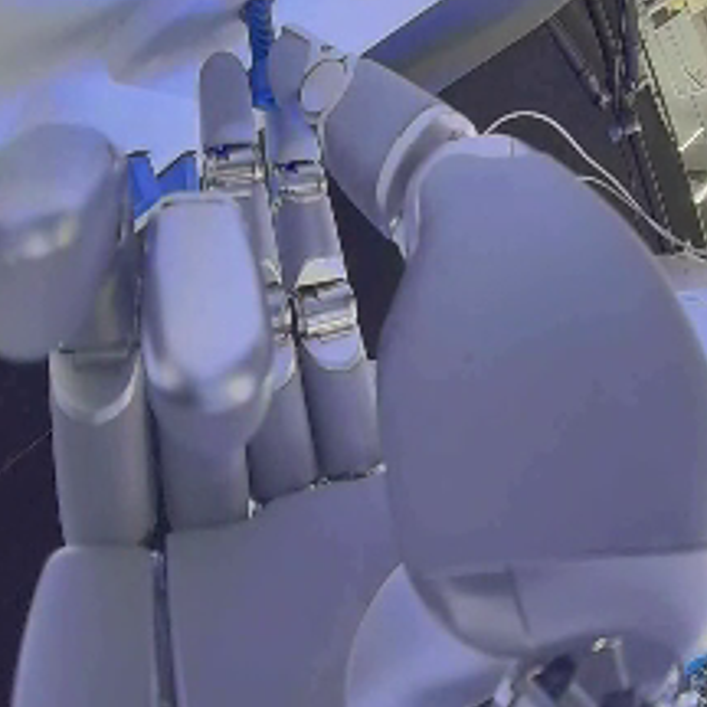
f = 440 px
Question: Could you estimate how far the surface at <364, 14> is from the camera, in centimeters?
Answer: 17 cm

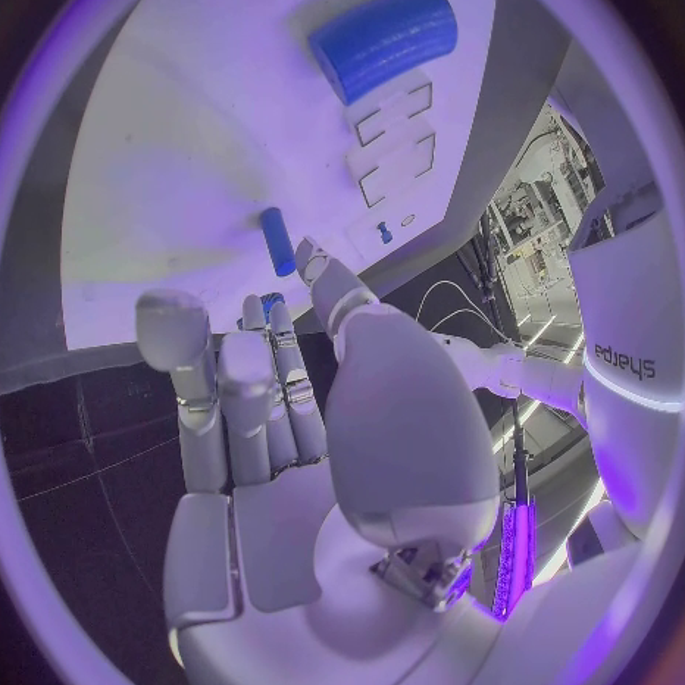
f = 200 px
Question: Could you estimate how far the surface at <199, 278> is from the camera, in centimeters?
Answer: 15 cm

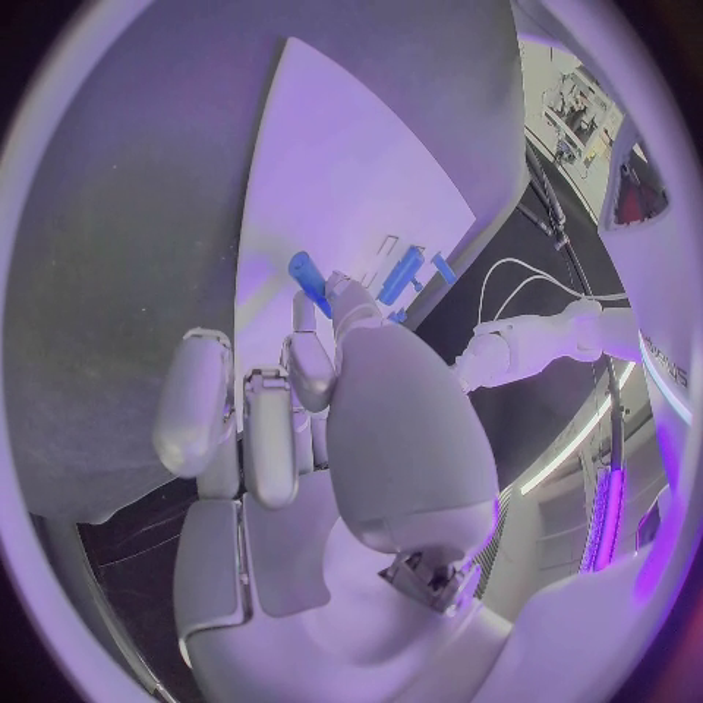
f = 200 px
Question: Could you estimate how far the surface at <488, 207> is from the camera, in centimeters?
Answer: 29 cm

